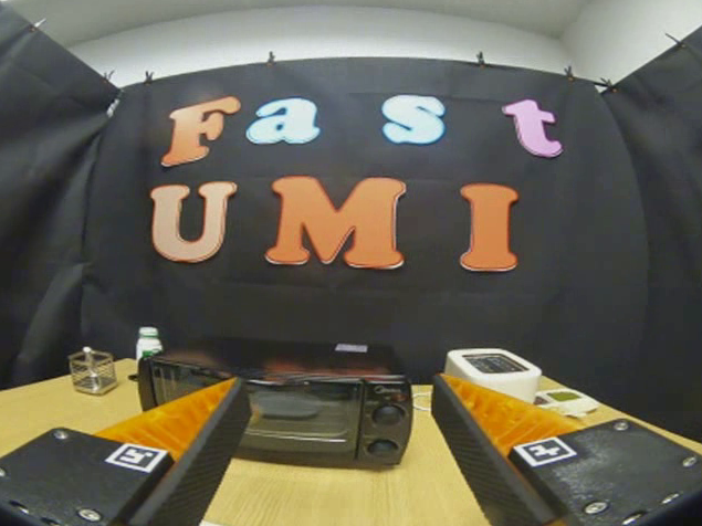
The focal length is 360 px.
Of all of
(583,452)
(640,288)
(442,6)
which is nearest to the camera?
(583,452)

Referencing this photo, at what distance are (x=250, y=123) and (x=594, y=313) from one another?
1.170 metres

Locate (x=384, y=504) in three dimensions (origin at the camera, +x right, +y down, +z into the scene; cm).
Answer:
(4.2, 33.0, 33.8)

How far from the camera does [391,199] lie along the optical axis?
0.899 metres

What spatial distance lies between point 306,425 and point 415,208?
0.669 metres

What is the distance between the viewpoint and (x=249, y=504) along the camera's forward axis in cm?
31.7

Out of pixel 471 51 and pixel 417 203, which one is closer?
pixel 417 203

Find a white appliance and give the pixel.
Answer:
[493, 372]

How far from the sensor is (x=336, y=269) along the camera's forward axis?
0.899 m

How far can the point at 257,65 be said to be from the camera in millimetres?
964

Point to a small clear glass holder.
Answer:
[93,370]

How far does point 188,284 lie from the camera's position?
926 mm

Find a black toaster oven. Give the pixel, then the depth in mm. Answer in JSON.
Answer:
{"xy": [284, 404], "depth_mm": 390}

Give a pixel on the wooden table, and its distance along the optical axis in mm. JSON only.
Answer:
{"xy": [341, 509], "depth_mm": 324}

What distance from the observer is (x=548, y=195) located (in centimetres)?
88.8

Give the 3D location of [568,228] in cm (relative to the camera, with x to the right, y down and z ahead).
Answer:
(61.1, -10.9, 88.2)

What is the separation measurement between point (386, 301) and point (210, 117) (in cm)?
79.9

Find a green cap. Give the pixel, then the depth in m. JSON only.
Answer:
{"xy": [148, 342], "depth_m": 0.596}

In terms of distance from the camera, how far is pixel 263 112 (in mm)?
948

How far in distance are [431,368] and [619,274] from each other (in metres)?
0.652

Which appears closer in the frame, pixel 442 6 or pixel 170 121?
pixel 170 121

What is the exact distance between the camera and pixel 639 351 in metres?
0.844
